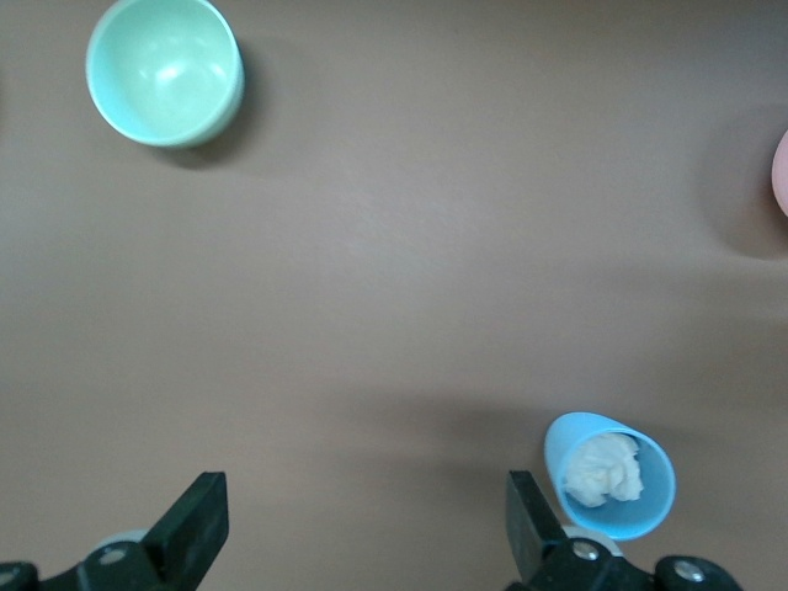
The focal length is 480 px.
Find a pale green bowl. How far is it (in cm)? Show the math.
Location: (163, 64)
Opposite edges: (86, 73), (243, 73)
Size in pixels = 243 - 86 = 157 px
Real size ≈ 14.1 cm
Depth = focal length * real size / size in pixels = 480 * 14.1 / 157 = 43.1 cm
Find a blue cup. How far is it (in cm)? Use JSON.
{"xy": [622, 520], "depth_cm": 35.3}
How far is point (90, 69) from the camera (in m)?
0.412
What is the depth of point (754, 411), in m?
0.409
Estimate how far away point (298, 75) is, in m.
0.449
